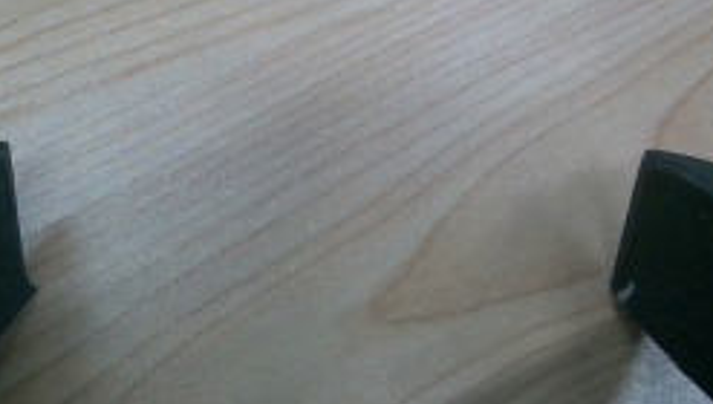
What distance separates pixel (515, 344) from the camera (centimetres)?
9.9 cm

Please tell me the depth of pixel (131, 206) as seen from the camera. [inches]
3.8 in

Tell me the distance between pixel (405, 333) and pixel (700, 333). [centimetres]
3.7 cm

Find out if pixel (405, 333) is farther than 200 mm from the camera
Nope

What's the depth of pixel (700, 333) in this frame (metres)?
0.082 m

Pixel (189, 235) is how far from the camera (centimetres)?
9.7 cm

